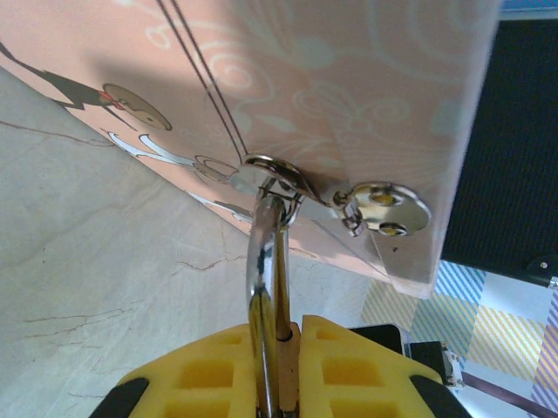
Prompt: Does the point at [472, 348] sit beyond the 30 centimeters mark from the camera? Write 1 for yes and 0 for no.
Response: 1

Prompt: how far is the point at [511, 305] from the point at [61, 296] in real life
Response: Roughly 61.8 centimeters

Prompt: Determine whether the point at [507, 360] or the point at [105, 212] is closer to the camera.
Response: The point at [105, 212]

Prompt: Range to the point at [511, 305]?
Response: Roughly 52.4 centimeters

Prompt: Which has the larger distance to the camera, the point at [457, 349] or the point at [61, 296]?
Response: The point at [457, 349]

